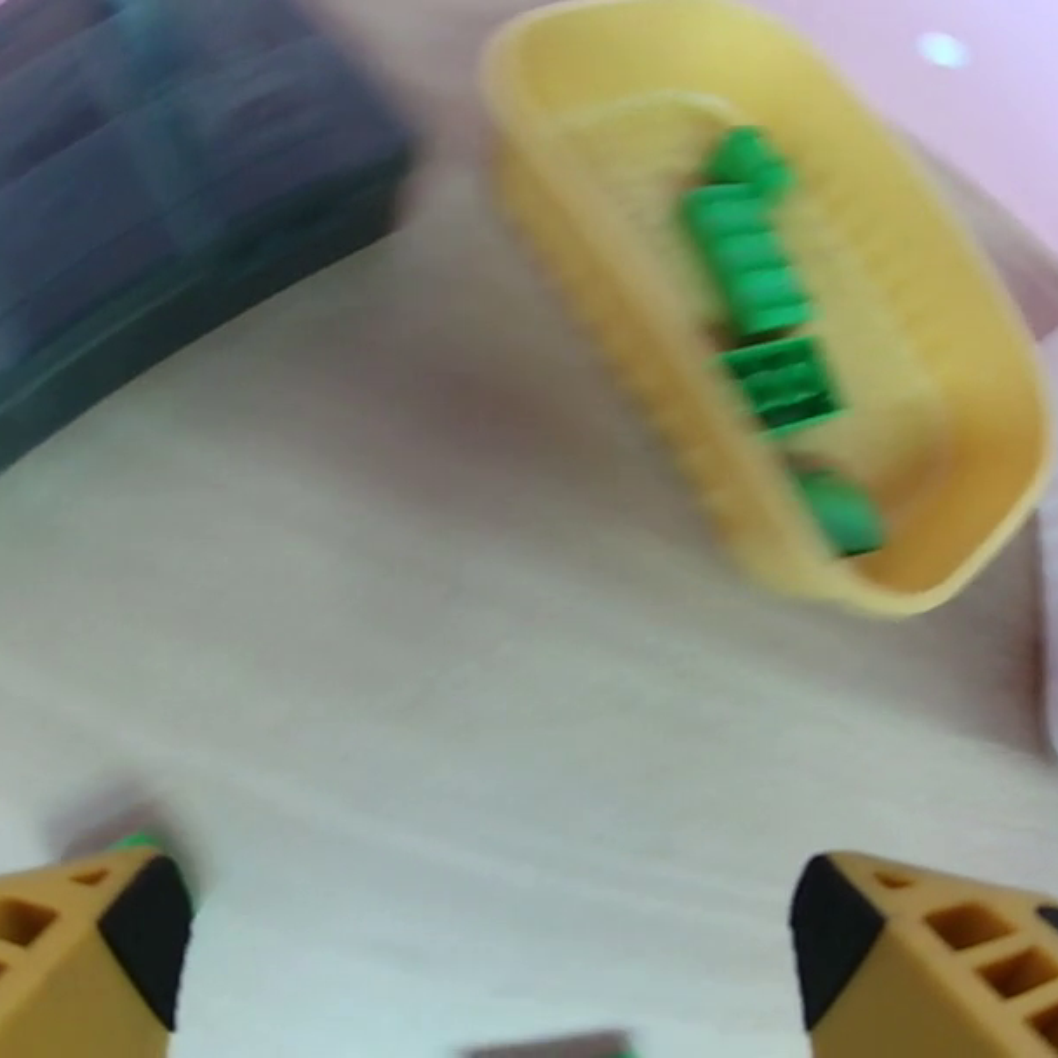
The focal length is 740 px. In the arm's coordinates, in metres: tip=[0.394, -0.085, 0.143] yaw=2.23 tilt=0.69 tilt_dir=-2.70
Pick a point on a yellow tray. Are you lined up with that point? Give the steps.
Yellow tray: pixel (611, 93)
Where the gripper would land if lowered straight down: (413, 781)
Error right in the picture: about 0.076 m
Error up in the picture: about 0.275 m
Picture right, in the arm's axes = (cos(yaw), sin(yaw)) = (cos(2.23), sin(2.23)) = (-0.612, 0.790)
Picture up, in the arm's axes = (-sin(yaw), cos(yaw)) = (-0.790, -0.612)
Move = error right * picture right + error up * picture up = 0.076 * (-0.612, 0.790) + 0.275 * (-0.790, -0.612) = (-0.264, -0.108) m
New position = tip + move = (0.394, -0.085) + (-0.264, -0.108) = (0.130, -0.193) m
Distance to move = sqrt((-0.264)^2 + (-0.108)^2) = 0.285 m
Lined up (within 0.02 m)? 0.285 >= 0.02, so no
